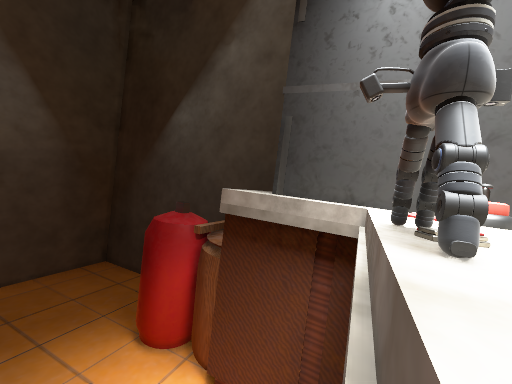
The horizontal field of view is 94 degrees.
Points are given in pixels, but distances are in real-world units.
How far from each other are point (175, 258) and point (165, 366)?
0.50 metres

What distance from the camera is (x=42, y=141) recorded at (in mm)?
1735

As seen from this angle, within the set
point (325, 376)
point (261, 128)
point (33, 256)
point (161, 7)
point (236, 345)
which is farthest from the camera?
point (161, 7)

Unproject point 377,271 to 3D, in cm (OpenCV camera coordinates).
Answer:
(9.9, 6.5, 19.5)

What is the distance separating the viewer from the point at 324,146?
959 millimetres

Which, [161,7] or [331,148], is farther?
[161,7]

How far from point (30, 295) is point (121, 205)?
2.902 ft

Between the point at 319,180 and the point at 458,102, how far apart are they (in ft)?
2.51

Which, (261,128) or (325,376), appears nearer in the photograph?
(325,376)

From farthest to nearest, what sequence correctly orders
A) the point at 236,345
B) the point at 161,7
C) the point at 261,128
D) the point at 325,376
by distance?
the point at 161,7
the point at 261,128
the point at 236,345
the point at 325,376

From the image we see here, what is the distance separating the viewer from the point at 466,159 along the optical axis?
17.9cm

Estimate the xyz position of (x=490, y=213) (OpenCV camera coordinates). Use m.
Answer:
(0.573, 0.053, 0.581)

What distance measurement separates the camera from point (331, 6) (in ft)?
3.15

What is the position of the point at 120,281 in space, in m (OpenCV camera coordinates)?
(-1.095, 0.723, 1.922)

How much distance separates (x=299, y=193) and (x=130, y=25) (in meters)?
2.39

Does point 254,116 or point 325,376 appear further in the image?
point 254,116

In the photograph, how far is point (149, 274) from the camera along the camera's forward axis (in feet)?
4.01

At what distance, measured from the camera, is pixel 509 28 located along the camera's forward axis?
0.74 meters

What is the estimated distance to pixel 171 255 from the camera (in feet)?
3.94

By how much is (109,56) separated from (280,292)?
2.40m

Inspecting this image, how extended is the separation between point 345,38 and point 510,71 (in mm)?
868

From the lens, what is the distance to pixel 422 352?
0.199 feet

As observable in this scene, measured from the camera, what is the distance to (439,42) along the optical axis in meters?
0.24
